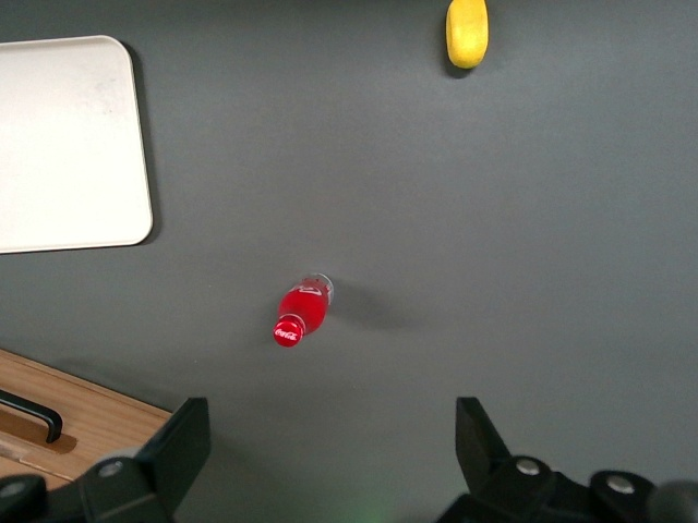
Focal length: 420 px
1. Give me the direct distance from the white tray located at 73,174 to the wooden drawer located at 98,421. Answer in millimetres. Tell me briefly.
Somewhere around 337 millimeters.
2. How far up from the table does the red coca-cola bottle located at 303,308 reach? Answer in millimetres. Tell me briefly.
Its top is 189 millimeters up.
